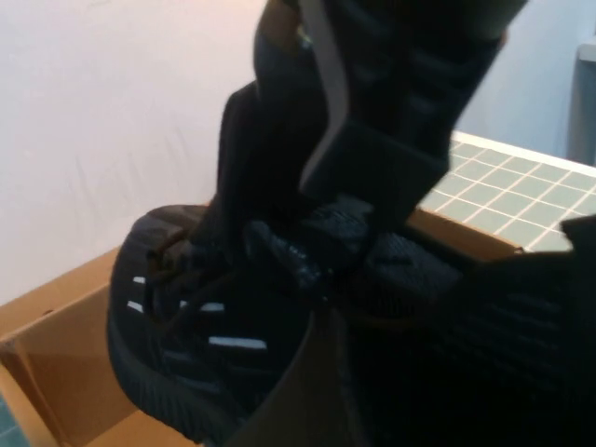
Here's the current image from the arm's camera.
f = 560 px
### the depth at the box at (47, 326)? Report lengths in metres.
That's 0.403 metres.

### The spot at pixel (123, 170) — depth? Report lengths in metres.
I'd estimate 0.578 metres.

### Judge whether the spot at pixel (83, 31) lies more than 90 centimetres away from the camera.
no

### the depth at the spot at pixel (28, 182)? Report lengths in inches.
Maybe 20.4 inches.

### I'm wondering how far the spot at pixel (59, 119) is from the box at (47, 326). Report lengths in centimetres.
My estimate is 20.7 centimetres.

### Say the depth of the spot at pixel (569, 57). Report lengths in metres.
1.100 metres.

